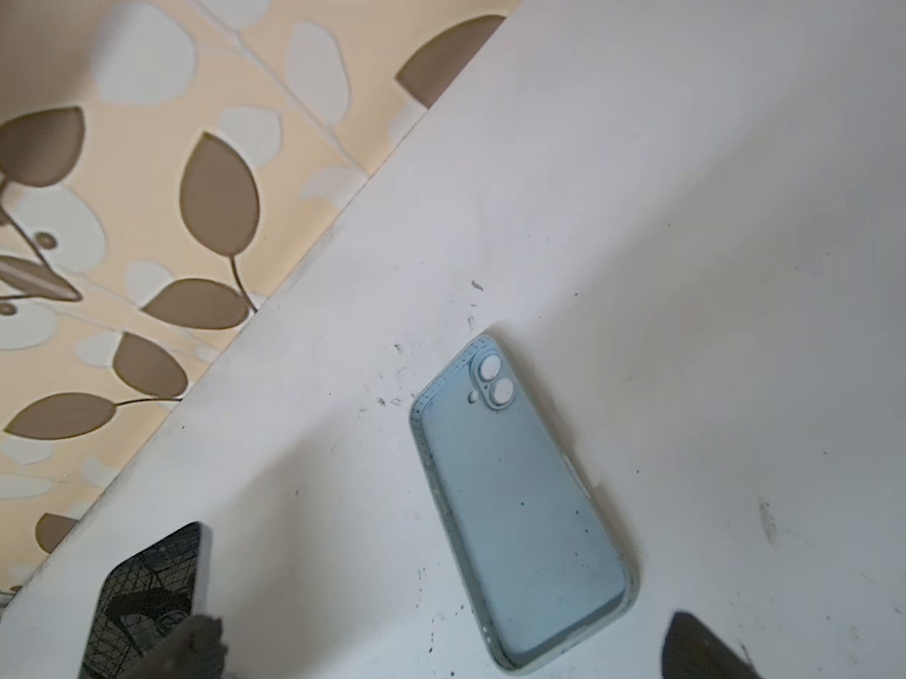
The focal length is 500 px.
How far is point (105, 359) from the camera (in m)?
0.552
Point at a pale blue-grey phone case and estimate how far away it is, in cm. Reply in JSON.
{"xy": [551, 583], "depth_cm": 22.2}
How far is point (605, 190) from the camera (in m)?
0.279
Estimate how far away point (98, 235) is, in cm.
46.1
